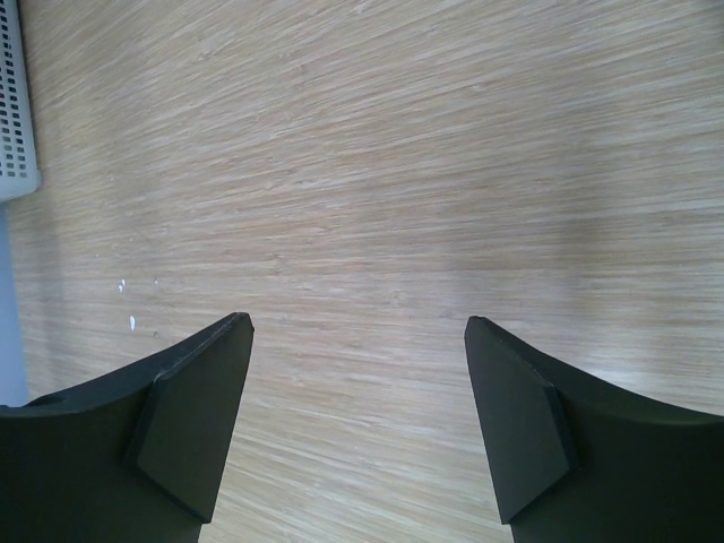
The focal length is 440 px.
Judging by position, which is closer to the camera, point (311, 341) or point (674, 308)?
point (674, 308)

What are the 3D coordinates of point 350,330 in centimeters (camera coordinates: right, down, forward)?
(-0.9, 4.1, 30.4)

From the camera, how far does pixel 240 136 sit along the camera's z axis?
13.65 inches

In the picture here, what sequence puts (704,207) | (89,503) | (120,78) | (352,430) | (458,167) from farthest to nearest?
(120,78) → (352,430) → (458,167) → (704,207) → (89,503)

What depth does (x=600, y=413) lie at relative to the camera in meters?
0.07

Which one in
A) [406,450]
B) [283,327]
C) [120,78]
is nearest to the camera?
[406,450]

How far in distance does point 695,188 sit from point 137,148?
447mm

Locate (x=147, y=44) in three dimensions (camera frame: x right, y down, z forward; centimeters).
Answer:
(-20.0, -21.0, 40.6)

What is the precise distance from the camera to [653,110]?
19.4 centimetres

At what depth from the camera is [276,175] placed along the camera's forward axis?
329 mm

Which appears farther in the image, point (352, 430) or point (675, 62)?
point (352, 430)

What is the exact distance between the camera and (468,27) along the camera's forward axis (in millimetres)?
237

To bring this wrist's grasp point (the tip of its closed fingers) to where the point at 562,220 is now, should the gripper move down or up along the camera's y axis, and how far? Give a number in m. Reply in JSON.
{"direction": "up", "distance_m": 0.043}

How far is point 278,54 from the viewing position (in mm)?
316

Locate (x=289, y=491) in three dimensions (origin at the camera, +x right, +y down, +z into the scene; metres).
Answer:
(-0.061, 0.179, 0.357)

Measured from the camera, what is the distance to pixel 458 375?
0.26 meters

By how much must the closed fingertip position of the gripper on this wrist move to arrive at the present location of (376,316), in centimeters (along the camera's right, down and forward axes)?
(1.1, 1.2, 14.1)

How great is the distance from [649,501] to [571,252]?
0.584 feet

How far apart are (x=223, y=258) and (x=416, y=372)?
0.639ft

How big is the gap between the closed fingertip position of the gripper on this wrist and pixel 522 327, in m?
0.12

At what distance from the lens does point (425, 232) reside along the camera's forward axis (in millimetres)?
264

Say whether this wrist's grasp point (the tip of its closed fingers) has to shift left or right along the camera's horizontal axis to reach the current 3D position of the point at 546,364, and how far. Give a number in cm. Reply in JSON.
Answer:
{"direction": "right", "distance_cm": 4.4}

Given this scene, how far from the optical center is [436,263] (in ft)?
0.86

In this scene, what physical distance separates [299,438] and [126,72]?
1.260ft

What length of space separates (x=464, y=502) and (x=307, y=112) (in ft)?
0.90

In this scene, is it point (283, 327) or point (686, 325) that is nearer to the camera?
point (686, 325)

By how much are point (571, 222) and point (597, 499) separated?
6.86 inches
